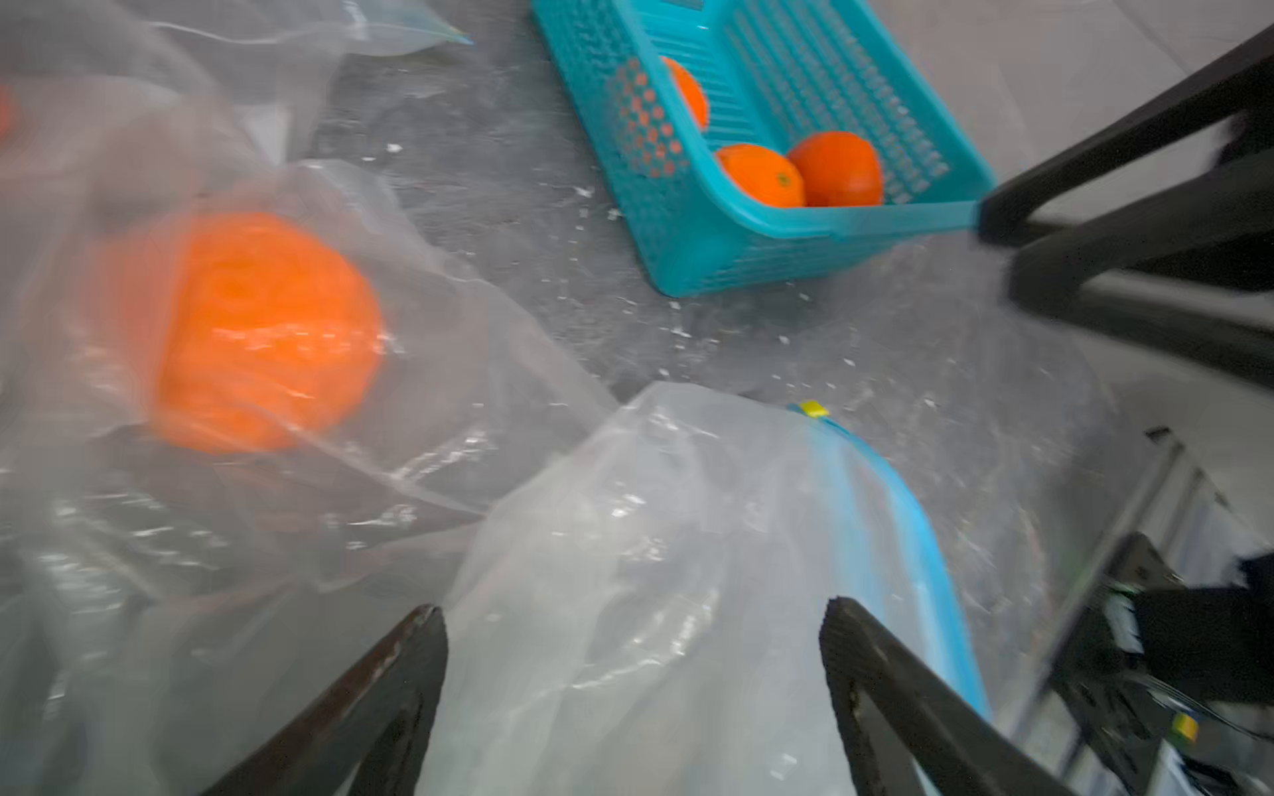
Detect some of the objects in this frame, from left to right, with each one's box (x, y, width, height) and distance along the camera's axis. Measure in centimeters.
1. orange fruit: [151, 212, 232, 240]; 13.6 cm
2. teal plastic basket: [532, 0, 461, 297]; 21.2 cm
3. orange fruit: [607, 57, 80, 121]; 24.3 cm
4. orange fruit: [716, 143, 89, 65]; 25.6 cm
5. orange fruit: [788, 131, 96, 76]; 30.3 cm

